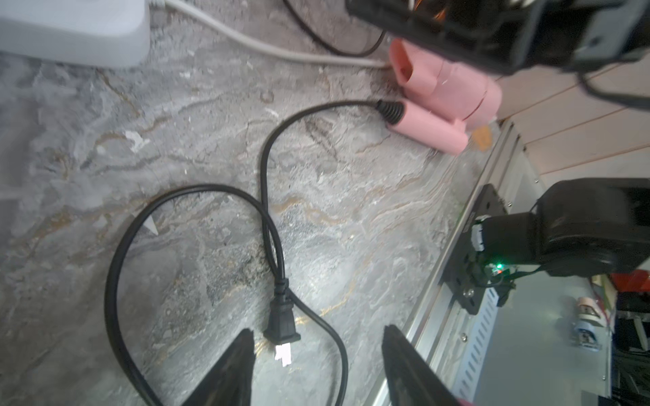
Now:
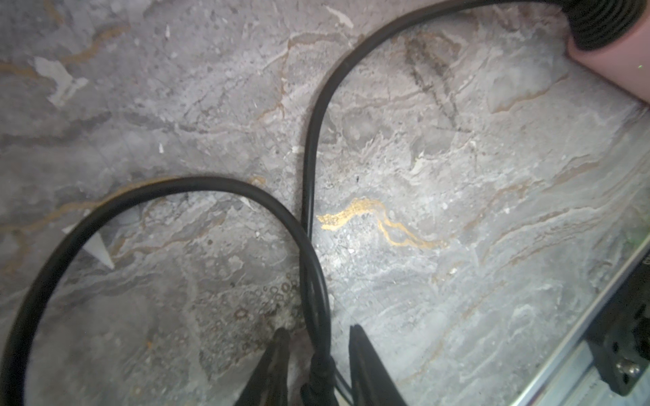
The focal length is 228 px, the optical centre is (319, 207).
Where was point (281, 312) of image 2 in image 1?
[254, 261]
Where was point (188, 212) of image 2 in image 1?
[199, 204]
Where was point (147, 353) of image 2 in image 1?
[175, 287]
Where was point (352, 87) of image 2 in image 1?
[281, 142]
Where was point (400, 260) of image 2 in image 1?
[319, 230]
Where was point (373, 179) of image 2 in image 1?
[298, 186]
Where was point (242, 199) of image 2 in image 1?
[228, 196]
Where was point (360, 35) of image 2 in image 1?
[282, 119]
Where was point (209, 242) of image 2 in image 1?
[211, 219]
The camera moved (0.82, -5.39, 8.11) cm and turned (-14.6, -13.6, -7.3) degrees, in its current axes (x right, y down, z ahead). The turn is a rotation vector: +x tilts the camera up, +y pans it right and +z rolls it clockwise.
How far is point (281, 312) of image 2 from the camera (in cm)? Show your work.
Same point in image 1: (254, 261)
Lens distortion: small, but non-square pixels can throw off triangulation
Depth: about 9.8 cm
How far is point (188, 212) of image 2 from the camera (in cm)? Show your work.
Same point in image 1: (199, 204)
Lens distortion: small
With the camera's turn undone = (199, 204) rotated by (14.6, 13.6, 7.3) degrees = (263, 136)
Shift in y = 136 - 212 = -76 px
Pixels from centre = 136 - 207 = -71 px
Depth = (focal length * move down - pixels from centre * move ahead) / shift = (228 * (-5.39) - (-71) * 8.11) / (-76) = (-1228.92 - (-575.81)) / (-76) = -653.11 / (-76) = 8.6 cm
